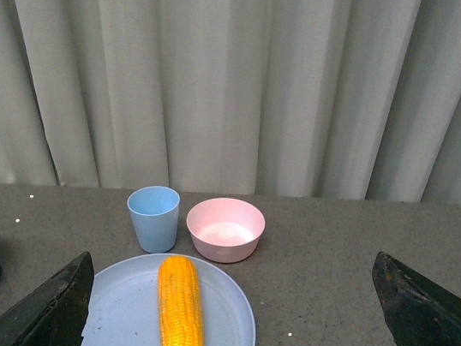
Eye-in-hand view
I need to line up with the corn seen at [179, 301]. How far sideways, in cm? Something like 3.0 centimetres to the left.
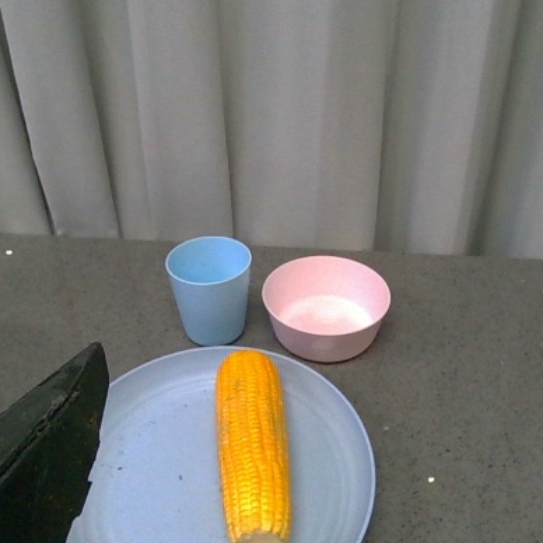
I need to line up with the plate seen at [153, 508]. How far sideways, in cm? Something like 9.6 centimetres to the left.
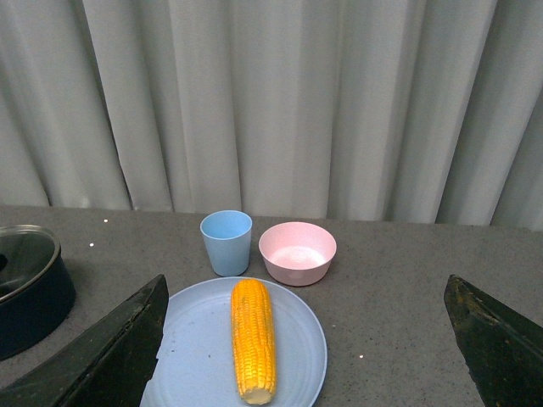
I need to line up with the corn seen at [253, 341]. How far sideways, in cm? Something like 2.9 centimetres to the left.
